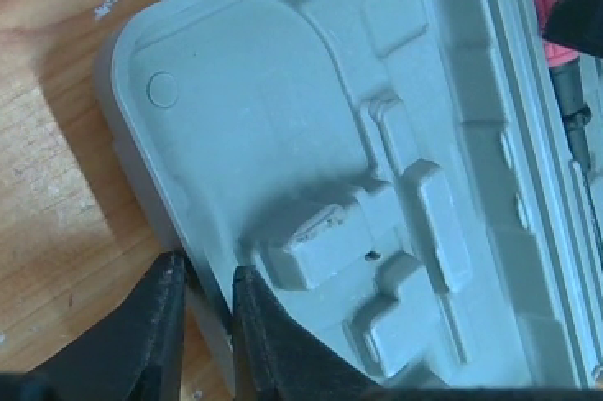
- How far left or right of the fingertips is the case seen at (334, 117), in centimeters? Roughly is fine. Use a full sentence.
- Taken left-right from the claw, the case seen at (334, 117) is located 3 cm right.
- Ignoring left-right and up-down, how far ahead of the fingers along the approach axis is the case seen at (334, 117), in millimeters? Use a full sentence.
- The case seen at (334, 117) lies ahead of the gripper tips, along the gripper axis, by 49 mm.
